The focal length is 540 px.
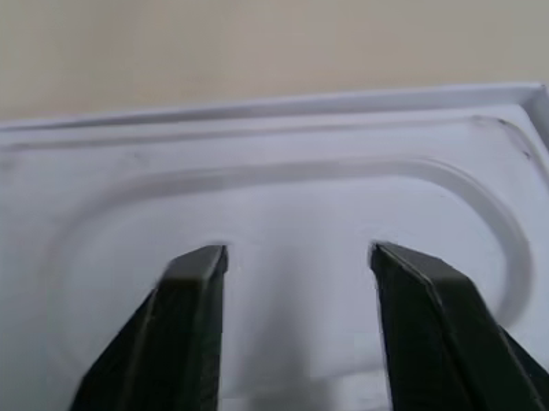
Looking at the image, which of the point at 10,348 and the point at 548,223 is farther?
the point at 548,223

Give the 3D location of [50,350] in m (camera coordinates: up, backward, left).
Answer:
(-0.035, -0.129, 0.055)

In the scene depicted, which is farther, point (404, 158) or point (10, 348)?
point (404, 158)

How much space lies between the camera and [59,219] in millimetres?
146

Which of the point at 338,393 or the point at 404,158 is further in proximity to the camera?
the point at 404,158

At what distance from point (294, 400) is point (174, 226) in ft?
0.186

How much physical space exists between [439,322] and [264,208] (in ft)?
0.297

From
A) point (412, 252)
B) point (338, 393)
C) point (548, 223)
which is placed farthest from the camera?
point (548, 223)

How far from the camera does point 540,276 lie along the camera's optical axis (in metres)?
0.153

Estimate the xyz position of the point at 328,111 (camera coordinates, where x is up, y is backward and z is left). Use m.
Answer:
(0.030, -0.175, -0.017)

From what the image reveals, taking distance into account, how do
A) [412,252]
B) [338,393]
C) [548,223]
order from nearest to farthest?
[412,252] < [338,393] < [548,223]

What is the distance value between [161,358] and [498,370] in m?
0.039

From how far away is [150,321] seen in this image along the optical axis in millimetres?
69

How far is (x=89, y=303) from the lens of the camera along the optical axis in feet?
0.446

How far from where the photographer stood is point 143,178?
15.5 cm

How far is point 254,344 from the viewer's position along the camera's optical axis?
131mm

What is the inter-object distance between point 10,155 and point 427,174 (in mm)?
124

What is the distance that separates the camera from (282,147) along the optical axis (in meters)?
0.165

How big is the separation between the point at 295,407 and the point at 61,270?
7.0 cm

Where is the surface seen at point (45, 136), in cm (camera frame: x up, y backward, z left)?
(2.0, -15.8, 6.8)

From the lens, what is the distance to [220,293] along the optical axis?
0.294ft

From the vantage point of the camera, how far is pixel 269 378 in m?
0.126
